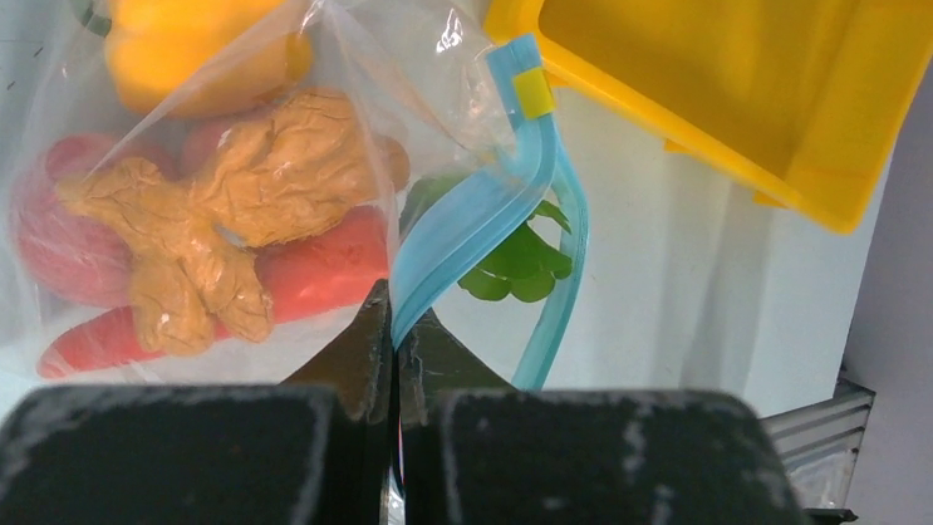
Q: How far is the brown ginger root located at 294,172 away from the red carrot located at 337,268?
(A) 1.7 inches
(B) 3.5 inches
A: A
